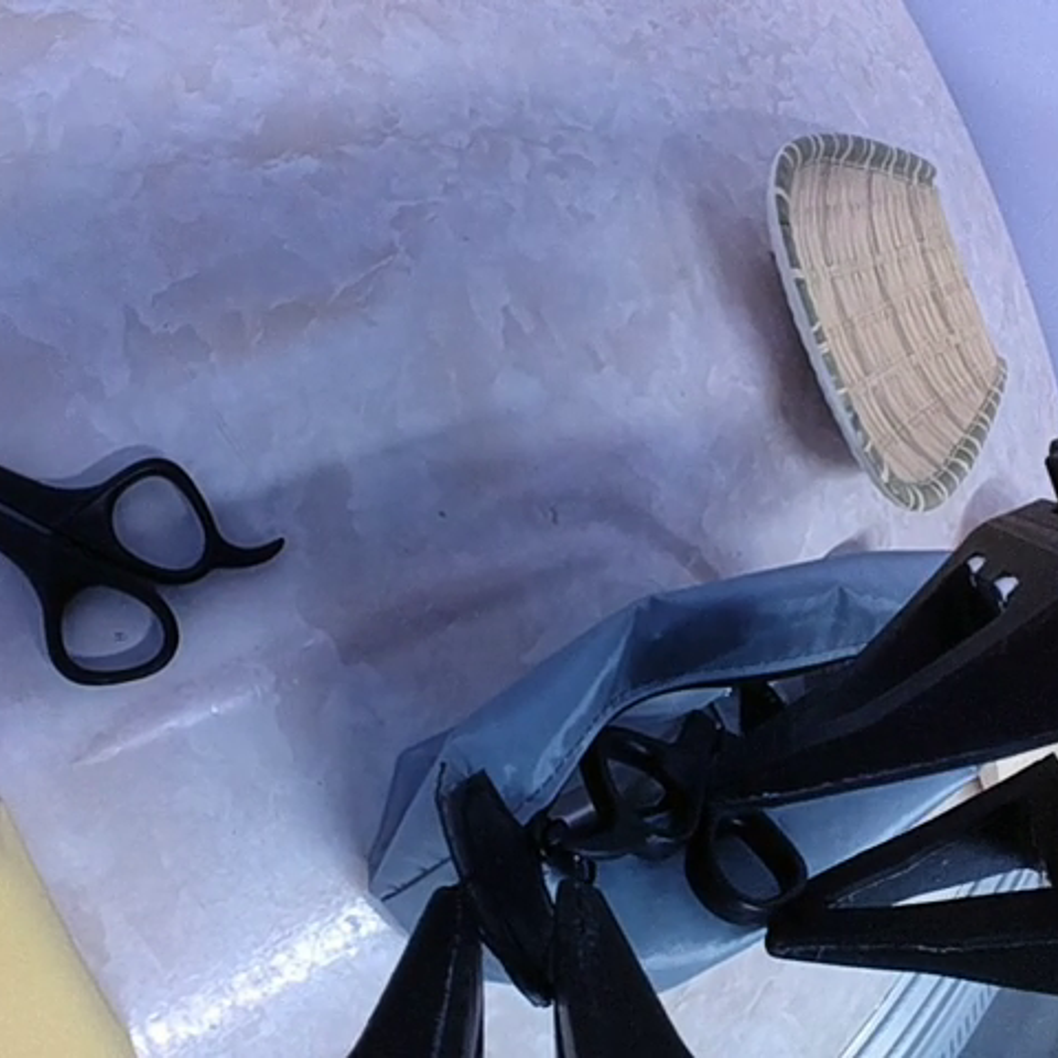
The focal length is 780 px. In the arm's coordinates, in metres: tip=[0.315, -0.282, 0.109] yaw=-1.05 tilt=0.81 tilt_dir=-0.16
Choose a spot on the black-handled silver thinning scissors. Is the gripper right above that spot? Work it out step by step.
Black-handled silver thinning scissors: pixel (51, 530)
Going straight down, the gripper lands at: (511, 913)
Gap right in the image ~ -0.058 m
Gap up in the image ~ 0.062 m
Image right, in the arm's axes = (cos(yaw), sin(yaw)) = (cos(-1.05), sin(-1.05)) = (0.498, -0.867)
Image up, in the arm's axes = (-sin(yaw), cos(yaw)) = (0.867, 0.498)
Move = gap right * image right + gap up * image up = -0.058 * (0.498, -0.867) + 0.062 * (0.867, 0.498) = (0.025, 0.081) m
Goal = tip + move = (0.315, -0.282) + (0.025, 0.081) = (0.340, -0.201) m
Length of the move = sqrt(0.025**2 + 0.081**2) = 0.085 m
Lined up (within 0.02 m)? 0.085 >= 0.02, so no
